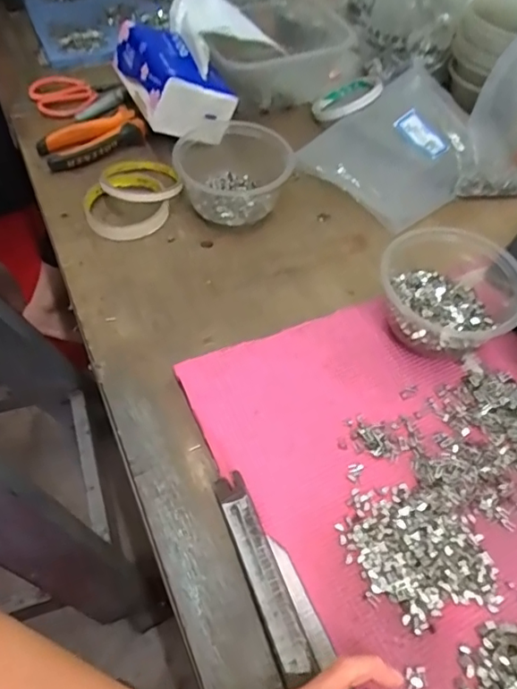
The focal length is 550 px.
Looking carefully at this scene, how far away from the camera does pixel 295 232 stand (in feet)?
1.86

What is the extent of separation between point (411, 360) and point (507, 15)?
1.522ft

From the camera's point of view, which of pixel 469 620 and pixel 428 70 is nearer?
pixel 469 620

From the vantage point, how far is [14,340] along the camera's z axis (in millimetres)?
864

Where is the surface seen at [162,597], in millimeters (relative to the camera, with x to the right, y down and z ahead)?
(-172, 451, 990)

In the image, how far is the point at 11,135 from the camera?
0.70 metres

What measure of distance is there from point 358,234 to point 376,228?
19 mm

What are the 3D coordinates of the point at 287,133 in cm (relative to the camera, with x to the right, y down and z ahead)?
(3.4, -24.7, 65.1)

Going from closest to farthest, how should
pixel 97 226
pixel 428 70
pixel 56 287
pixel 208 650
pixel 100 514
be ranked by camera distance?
pixel 208 650
pixel 97 226
pixel 428 70
pixel 100 514
pixel 56 287

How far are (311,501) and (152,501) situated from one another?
4.45 inches

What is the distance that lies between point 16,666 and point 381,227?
47.7cm

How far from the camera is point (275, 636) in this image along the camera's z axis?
33.1 centimetres

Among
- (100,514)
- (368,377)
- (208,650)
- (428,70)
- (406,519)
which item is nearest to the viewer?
(208,650)

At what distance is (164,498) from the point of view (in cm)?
39.8

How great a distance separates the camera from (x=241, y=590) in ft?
1.19

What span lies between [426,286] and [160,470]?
26.9cm

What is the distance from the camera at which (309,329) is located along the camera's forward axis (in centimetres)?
48.2

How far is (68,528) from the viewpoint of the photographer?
0.78 m

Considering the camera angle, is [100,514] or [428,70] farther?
[100,514]

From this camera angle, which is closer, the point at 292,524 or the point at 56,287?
the point at 292,524

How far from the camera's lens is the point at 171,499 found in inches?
15.69

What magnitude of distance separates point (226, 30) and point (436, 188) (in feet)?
0.91

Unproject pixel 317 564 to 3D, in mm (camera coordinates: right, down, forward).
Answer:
(39, 145, 365)
